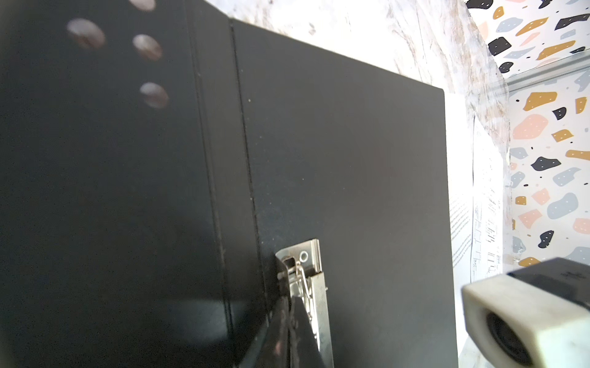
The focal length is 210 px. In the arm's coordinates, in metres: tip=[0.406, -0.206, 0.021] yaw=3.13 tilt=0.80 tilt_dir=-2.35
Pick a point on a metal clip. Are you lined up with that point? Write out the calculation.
Metal clip: at (300, 275)
Where the gripper would land if it went straight down: (279, 306)
Offset right in the image ≈ 0.010 m
Offset up in the image ≈ 0.013 m
Image right, in the arm's axes = (cos(yaw), sin(yaw)) = (cos(3.13), sin(3.13)) = (-1.000, 0.012)
Image up, in the arm's axes = (-sin(yaw), cos(yaw)) = (-0.012, -1.000)
Move = offset right * image right + offset up * image up = 0.010 * (-1.000, 0.012) + 0.013 * (-0.012, -1.000) = (-0.010, -0.013) m
New position = tip + move = (0.406, -0.206) + (-0.010, -0.013) = (0.396, -0.219) m
Distance to move = sqrt((-0.010)^2 + (-0.013)^2) = 0.016 m
Lined up (within 0.02 m)? 0.016 < 0.02, so yes
